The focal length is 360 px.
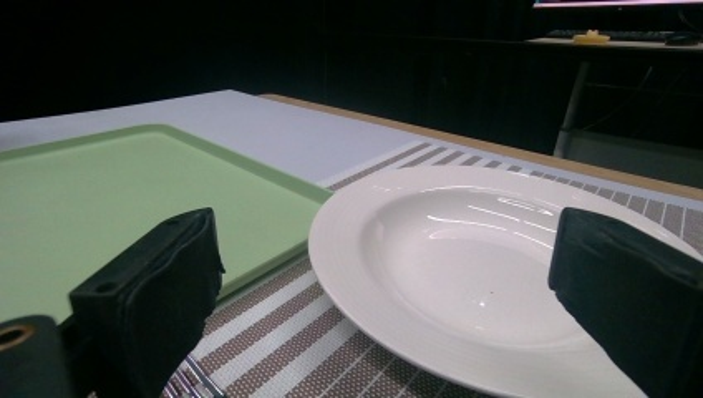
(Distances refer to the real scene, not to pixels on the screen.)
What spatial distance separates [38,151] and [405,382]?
481mm

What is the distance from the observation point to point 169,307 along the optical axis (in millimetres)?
66

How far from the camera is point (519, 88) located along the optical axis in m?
1.850

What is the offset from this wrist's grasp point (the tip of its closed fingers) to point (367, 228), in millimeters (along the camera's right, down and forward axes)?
(2, 12, 122)

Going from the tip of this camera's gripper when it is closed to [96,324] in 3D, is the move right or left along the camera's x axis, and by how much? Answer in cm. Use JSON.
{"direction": "left", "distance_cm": 4.8}

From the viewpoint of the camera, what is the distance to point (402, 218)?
10.36 inches

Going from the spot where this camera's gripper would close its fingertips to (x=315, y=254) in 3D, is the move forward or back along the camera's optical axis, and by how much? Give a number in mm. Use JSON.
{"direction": "forward", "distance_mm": 79}

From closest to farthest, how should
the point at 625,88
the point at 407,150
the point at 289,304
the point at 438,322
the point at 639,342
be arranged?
the point at 639,342 < the point at 438,322 < the point at 289,304 < the point at 407,150 < the point at 625,88

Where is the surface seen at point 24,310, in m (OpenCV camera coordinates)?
(-0.181, 0.062, 0.199)

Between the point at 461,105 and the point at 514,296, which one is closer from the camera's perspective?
the point at 514,296

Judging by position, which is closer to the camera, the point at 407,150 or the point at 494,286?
the point at 494,286

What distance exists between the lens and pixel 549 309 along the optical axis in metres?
0.197

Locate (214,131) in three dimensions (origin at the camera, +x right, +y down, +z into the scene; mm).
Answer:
(-196, -96, 517)

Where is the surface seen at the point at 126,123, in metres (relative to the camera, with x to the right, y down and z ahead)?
(-0.345, -0.116, 0.551)

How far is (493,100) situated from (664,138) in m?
0.739

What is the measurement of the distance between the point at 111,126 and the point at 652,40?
1.392 meters

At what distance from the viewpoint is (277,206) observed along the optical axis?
12.12 inches

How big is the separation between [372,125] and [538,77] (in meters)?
1.598

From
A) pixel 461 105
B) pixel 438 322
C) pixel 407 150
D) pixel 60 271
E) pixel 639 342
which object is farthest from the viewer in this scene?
pixel 461 105

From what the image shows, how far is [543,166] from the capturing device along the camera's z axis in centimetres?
39.5

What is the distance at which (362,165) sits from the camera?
0.398 meters

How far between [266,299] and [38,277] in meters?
0.145

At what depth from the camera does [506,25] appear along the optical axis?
172.6 cm

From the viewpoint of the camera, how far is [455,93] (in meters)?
1.852

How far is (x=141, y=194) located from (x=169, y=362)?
30.7cm

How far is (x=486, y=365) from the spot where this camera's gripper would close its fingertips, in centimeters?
7.5
